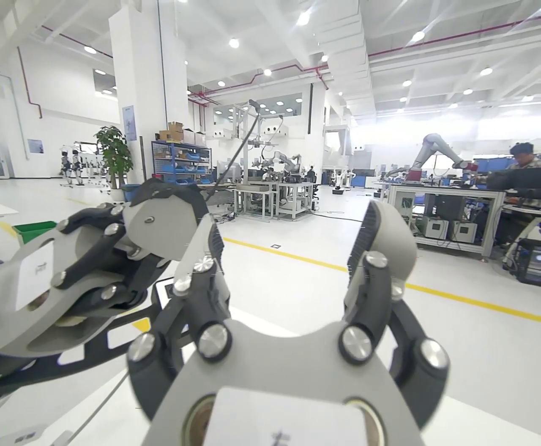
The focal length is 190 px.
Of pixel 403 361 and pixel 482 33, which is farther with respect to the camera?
pixel 482 33

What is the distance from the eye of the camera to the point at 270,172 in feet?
14.440

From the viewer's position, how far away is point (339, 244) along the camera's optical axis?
2.909 metres

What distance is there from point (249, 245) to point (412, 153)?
616.8cm

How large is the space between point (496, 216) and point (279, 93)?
656.6 centimetres

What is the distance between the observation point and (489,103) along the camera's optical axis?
5286 mm

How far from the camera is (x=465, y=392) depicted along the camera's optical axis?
96.1 centimetres

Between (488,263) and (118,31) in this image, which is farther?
(118,31)

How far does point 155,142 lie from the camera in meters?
3.967

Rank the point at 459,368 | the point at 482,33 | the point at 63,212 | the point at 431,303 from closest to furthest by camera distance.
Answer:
the point at 459,368 < the point at 431,303 < the point at 63,212 < the point at 482,33

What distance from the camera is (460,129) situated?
18.527 feet

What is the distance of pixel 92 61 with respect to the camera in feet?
16.787

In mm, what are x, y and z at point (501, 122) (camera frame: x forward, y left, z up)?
(5206, -5932, 2385)

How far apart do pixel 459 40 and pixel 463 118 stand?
2323 millimetres

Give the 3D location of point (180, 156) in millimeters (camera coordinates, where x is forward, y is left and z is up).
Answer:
(4280, 2419, 1183)

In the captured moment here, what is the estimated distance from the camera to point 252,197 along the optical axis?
458.8cm

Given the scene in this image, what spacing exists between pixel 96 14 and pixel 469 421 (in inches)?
294.40
